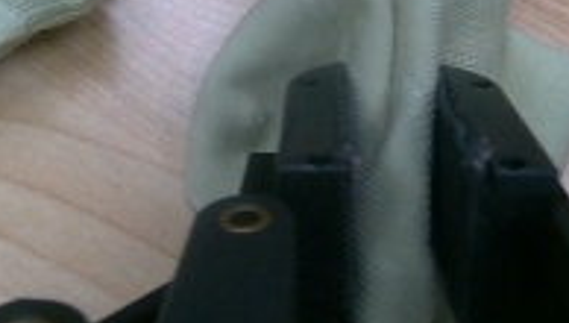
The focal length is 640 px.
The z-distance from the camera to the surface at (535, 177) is 7 centimeters.
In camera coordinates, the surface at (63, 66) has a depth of 12 centimeters.
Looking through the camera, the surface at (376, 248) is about 8 centimeters away.
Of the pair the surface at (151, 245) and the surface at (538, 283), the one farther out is the surface at (151, 245).
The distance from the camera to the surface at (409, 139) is 8 centimeters.
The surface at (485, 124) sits 7 centimeters from the camera.
